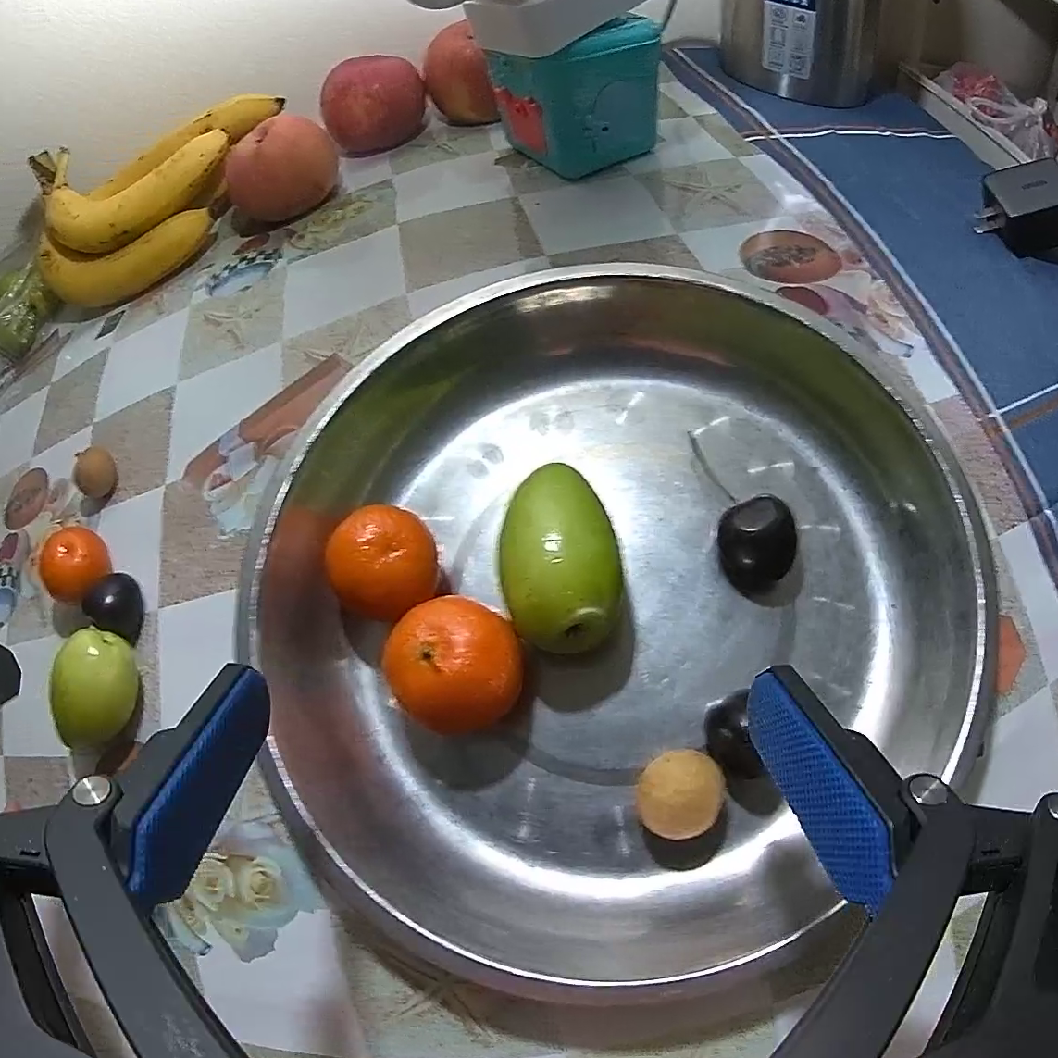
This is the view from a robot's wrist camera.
- So the gripper opens to 2 cm. Is the green fruit located at column 559, row 558 narrow enough for it?
- nope
- Is the teal box located at column 582, row 102 positioned nearer to the camera than the green fruit located at column 559, row 558, or farther away from it? Answer with closer or farther.
- farther
- If the small yellow fruit located at column 679, row 794 is the reference, is the steel bowl located at column 692, row 332 farther from the camera or closer?
- farther
- Considering only the image's vertical axis, to reach the small yellow fruit located at column 679, row 794, which way does the steel bowl located at column 692, row 332 need to move?
- down
- Which vertical direction in the image is the teal box located at column 582, row 102 from the green fruit located at column 559, row 558? Answer up or down.
- up
